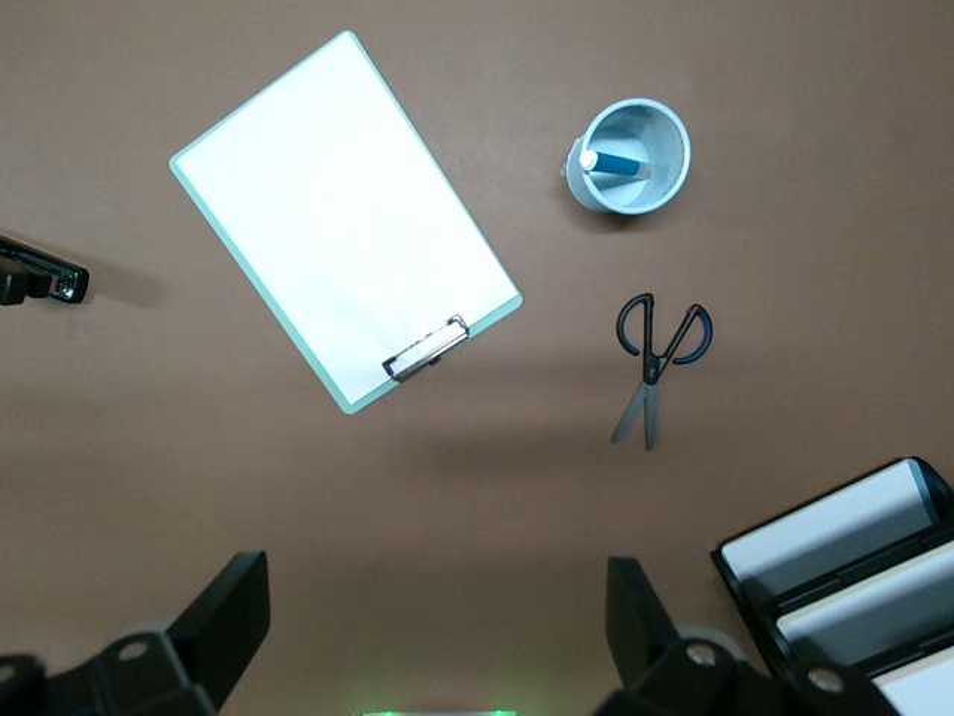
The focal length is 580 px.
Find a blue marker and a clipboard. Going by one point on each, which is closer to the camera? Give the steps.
Blue marker: at (604, 163), depth ≈ 47.5 cm
Clipboard: at (316, 182), depth ≈ 56.6 cm
Compare the depths: 47.5 < 56.6
Closer to the camera: blue marker
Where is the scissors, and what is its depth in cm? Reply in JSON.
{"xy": [653, 364], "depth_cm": 59.2}
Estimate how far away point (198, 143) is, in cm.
56.1
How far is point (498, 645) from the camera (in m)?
0.655
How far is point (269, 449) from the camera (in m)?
0.618
